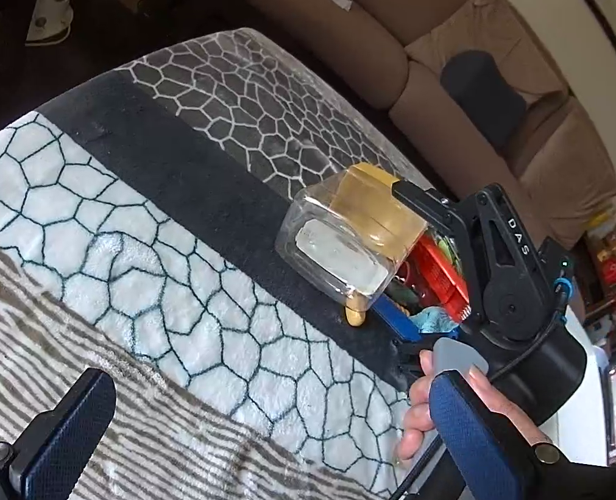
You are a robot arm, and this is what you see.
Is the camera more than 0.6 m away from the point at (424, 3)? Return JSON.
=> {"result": true}
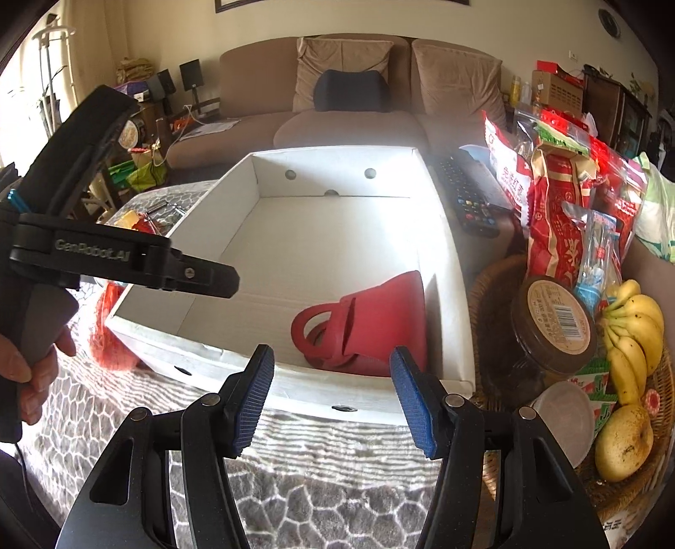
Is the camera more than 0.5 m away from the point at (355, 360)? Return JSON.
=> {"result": false}
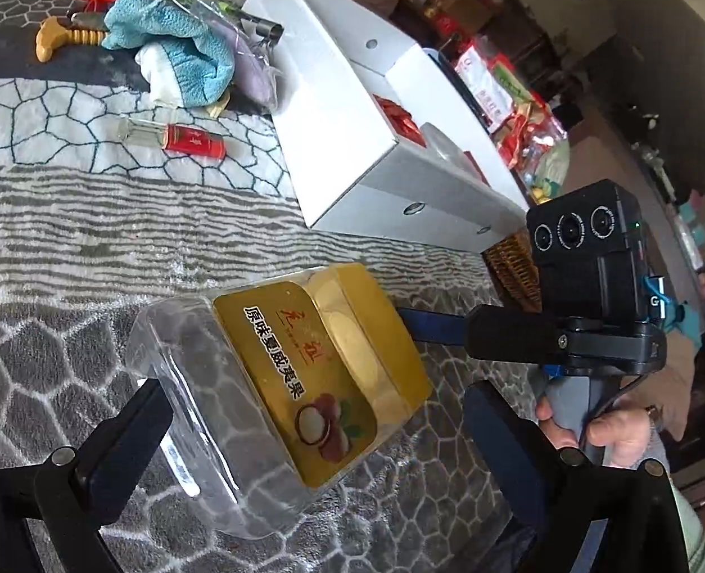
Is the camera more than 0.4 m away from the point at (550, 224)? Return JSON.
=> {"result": false}
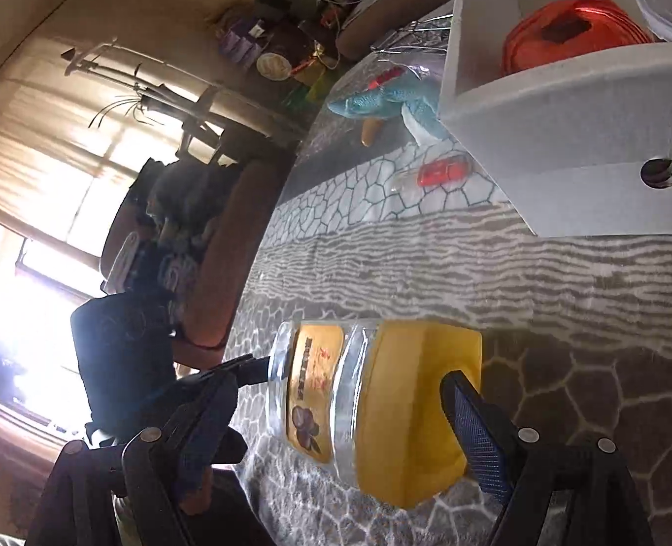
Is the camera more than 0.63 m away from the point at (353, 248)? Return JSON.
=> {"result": false}
